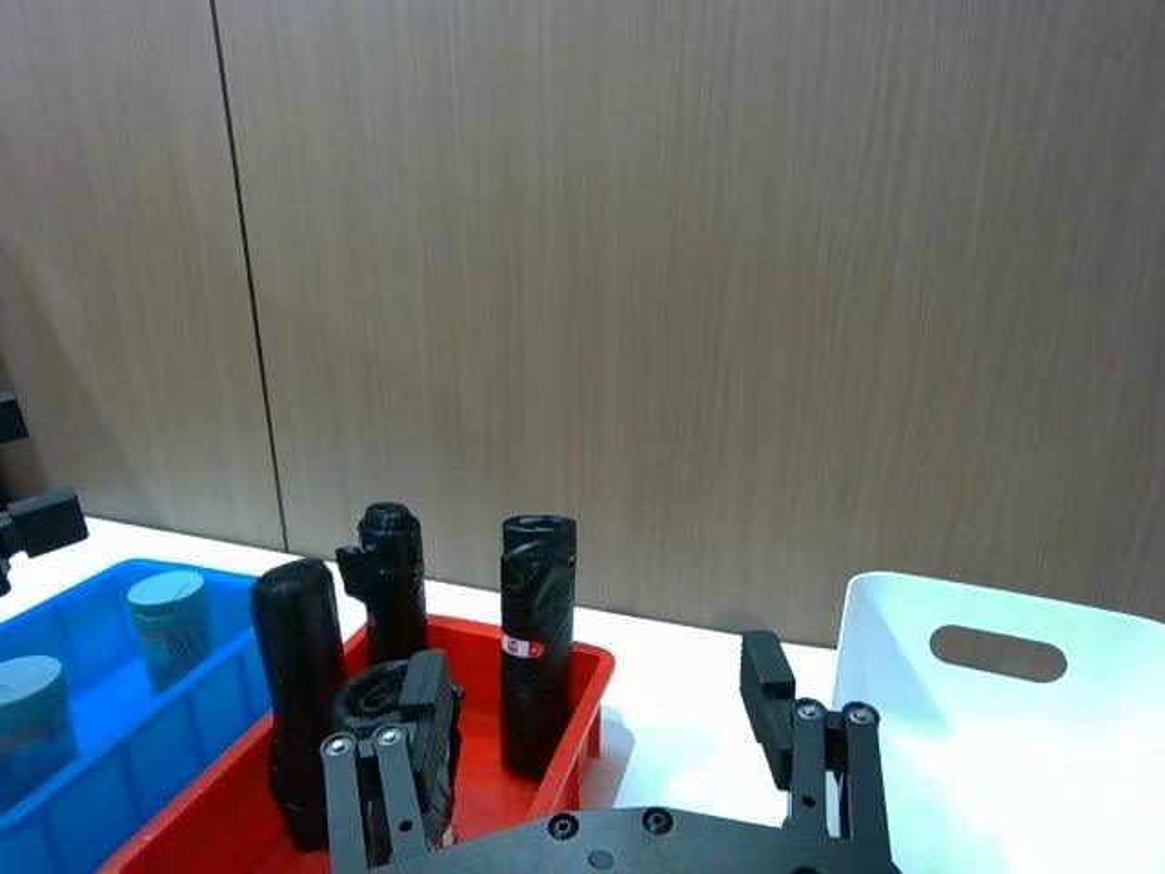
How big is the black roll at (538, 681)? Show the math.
Real span: about 16.4 cm
Opposite edges: (538, 516), (538, 774)
Apparent span = 774 - 516 = 258 px
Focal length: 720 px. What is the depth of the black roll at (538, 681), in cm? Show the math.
Depth = focal length * real span / apparent span = 720 * 16.4 / 258 = 45.8 cm
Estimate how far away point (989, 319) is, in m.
0.483
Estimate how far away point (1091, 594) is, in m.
0.516
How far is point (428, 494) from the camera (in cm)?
67.2
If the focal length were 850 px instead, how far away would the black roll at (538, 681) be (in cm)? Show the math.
Depth = focal length * real span / apparent span = 850 * 16.4 / 258 = 54.0 cm
